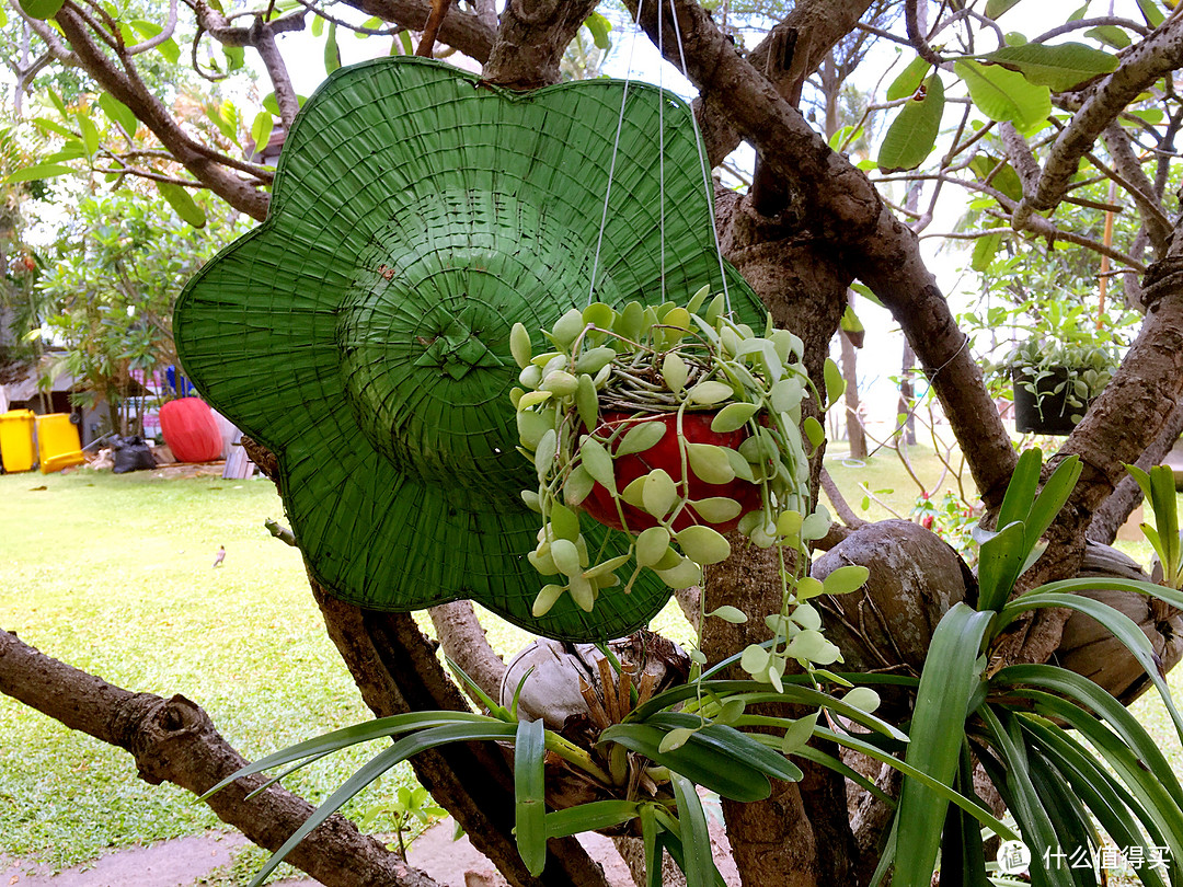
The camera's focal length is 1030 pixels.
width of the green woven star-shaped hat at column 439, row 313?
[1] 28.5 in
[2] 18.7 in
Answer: [2] 18.7 in
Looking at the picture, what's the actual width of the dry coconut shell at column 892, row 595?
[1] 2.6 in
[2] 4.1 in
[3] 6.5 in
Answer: [3] 6.5 in
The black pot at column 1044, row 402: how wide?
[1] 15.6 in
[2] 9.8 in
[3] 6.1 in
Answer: [3] 6.1 in
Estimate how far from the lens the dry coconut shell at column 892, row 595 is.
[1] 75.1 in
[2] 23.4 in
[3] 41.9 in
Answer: [3] 41.9 in
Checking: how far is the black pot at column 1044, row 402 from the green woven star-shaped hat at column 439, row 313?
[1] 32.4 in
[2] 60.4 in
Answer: [2] 60.4 in
